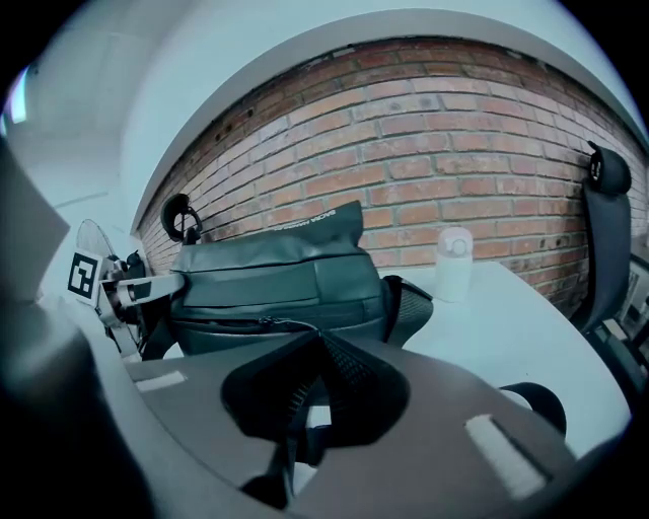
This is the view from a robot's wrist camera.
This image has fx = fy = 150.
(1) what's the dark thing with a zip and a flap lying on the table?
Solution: A bag, probably a backpack
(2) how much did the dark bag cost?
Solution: Can't tell from a photo
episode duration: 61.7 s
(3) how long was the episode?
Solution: 61.7 s
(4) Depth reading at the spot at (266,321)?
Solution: Roughly 13.1 cm.
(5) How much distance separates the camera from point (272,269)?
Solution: Around 14.6 cm.
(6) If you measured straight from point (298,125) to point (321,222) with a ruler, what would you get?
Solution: Looks like 41.2 cm.
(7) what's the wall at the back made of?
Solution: Looks like brick
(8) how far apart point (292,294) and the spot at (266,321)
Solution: It comes to 3.7 cm.
